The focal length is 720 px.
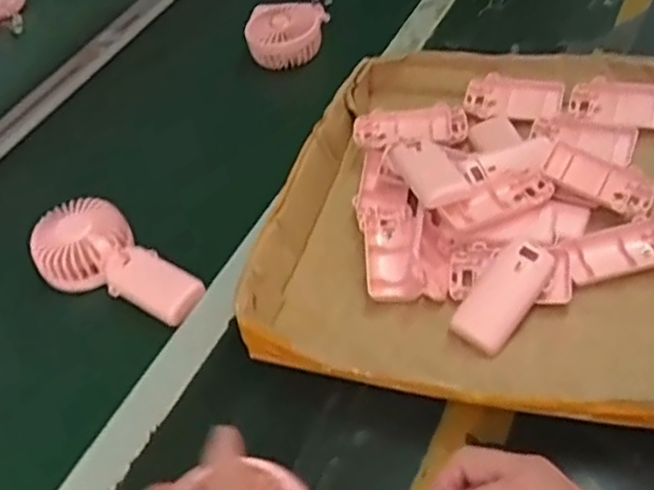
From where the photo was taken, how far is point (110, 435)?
560mm

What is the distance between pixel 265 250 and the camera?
586 millimetres

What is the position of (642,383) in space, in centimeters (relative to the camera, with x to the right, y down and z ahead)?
(23.8, 10.5, 53.1)

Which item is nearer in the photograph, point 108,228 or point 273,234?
point 273,234

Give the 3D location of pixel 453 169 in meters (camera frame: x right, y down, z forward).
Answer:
(0.108, -0.064, 0.610)

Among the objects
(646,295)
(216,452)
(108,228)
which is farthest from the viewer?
(108,228)

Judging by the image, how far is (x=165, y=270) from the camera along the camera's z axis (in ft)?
2.061

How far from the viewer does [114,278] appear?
25.05 inches

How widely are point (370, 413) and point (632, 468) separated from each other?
0.182 metres

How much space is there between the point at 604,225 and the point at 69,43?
0.690m

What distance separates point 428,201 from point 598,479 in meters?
0.245

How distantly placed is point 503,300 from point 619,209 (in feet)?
0.448

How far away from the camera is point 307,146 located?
65.7 cm

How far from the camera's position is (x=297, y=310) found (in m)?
0.586

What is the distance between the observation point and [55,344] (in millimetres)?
630

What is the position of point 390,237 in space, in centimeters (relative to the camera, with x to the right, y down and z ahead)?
(5.5, -0.7, 61.8)

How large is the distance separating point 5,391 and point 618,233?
0.521m

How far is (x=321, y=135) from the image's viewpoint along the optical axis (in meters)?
0.669

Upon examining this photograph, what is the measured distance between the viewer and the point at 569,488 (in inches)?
15.83

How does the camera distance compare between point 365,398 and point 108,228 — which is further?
point 108,228

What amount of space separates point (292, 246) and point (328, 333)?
0.303 feet

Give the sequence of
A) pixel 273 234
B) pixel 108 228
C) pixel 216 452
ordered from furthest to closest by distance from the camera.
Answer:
pixel 108 228 > pixel 273 234 > pixel 216 452

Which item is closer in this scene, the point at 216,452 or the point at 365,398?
the point at 216,452
